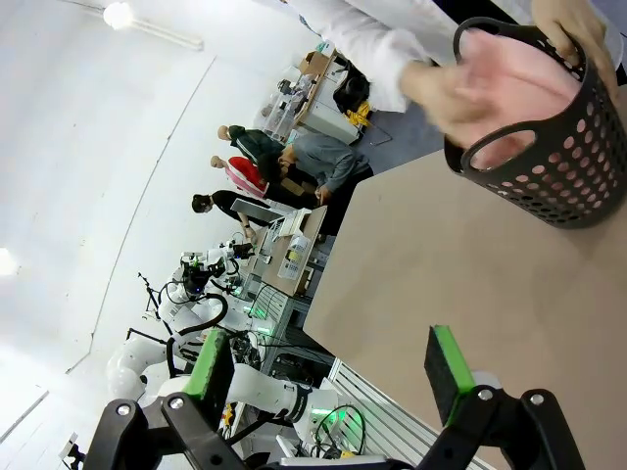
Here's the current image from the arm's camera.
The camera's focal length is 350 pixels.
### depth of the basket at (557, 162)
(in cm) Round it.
28

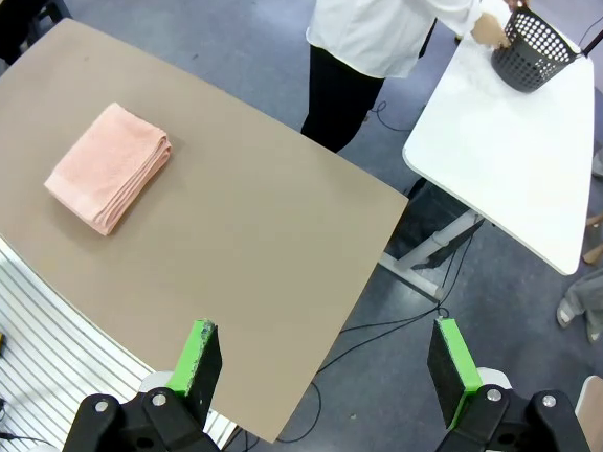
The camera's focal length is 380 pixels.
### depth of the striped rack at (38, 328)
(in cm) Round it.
75

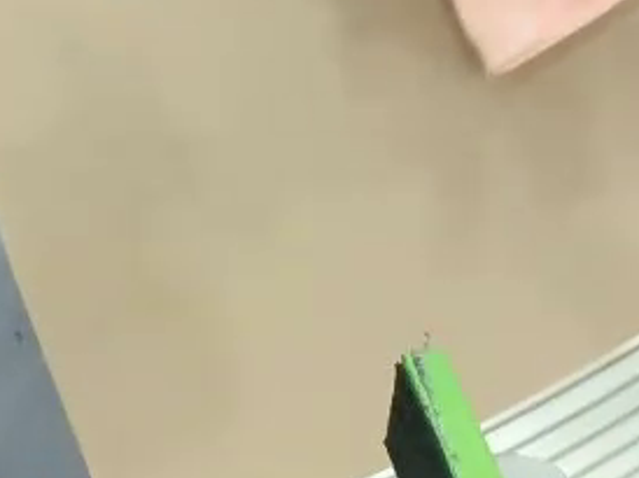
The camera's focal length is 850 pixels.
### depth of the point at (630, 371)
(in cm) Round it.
87

